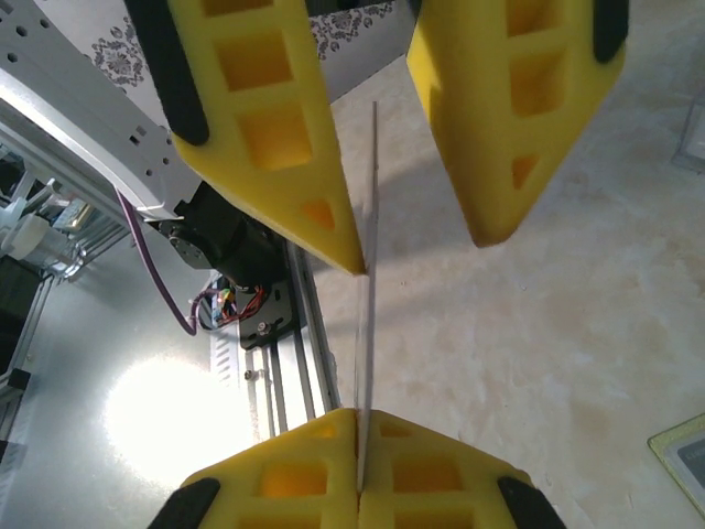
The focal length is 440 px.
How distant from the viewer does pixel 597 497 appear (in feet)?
0.80

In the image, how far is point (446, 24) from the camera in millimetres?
85

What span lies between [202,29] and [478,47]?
0.149 ft

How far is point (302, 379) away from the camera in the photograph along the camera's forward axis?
0.40m

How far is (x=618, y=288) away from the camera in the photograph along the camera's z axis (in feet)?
0.99

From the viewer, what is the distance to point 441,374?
33.4 cm

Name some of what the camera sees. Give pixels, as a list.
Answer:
- thin card (367,331)

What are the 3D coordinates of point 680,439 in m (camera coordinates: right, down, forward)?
(0.182, 0.095, 0.239)

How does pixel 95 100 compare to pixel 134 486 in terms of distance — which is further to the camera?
pixel 134 486

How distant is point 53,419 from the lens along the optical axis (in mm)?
583

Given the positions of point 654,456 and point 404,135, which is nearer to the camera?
point 654,456

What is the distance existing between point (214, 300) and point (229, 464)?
48.4 centimetres

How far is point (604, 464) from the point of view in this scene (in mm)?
252

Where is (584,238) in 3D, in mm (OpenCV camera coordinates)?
(179, -24, 333)

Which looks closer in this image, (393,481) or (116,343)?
(393,481)

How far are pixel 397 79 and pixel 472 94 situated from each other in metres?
0.57

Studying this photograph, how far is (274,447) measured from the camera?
2.87 inches

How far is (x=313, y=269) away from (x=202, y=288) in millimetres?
184
